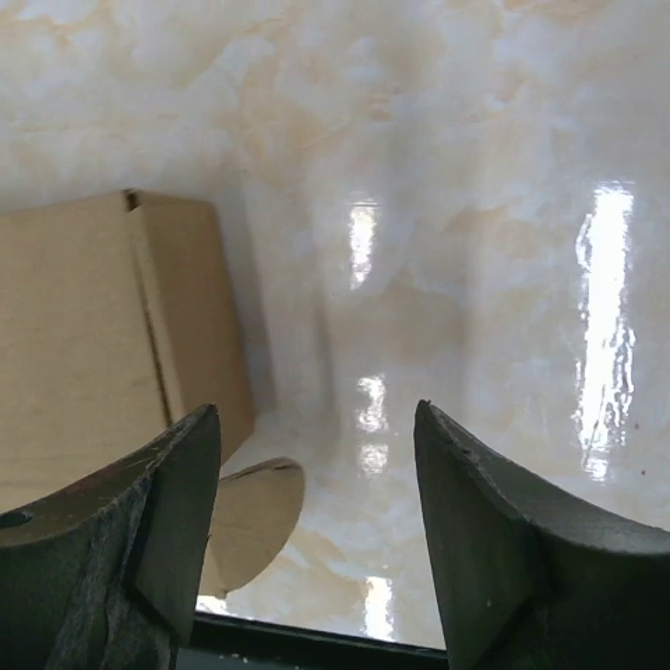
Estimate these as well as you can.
**For alignment with the box located at (55, 334), is a rightward move of the end effector required?**
No

**Along the direction of approach, how far does the box located at (55, 334) lie ahead of the tips?**
About 32 mm

